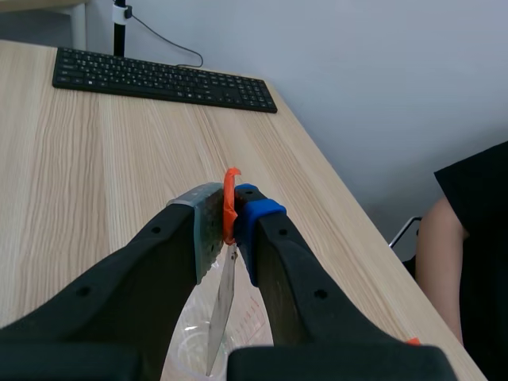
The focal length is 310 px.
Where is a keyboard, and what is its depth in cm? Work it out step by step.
Pixel: (159, 79)
Endpoints: (54, 67), (269, 94)
Apparent span = √((269 - 54)² + (94 - 67)²) = 217 px
True span ≈ 40.8 cm
Depth = focal length × true span / apparent span = 310 × 40.8 / 217 = 58.3 cm
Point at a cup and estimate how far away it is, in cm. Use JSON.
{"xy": [191, 349], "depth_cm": 29.1}
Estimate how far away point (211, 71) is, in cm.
67.9
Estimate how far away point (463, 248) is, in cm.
59.6
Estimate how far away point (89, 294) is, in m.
0.06
